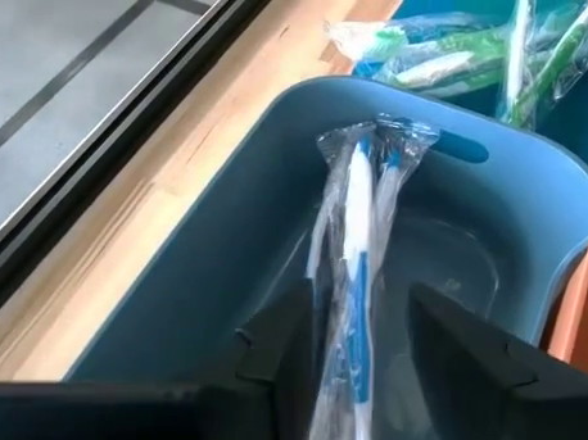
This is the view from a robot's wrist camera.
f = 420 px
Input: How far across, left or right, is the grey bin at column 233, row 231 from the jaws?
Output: left by 5.2 cm
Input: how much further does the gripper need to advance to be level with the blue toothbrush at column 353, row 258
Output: approx. 7.3 cm
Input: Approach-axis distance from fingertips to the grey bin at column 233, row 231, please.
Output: approx. 8.2 cm
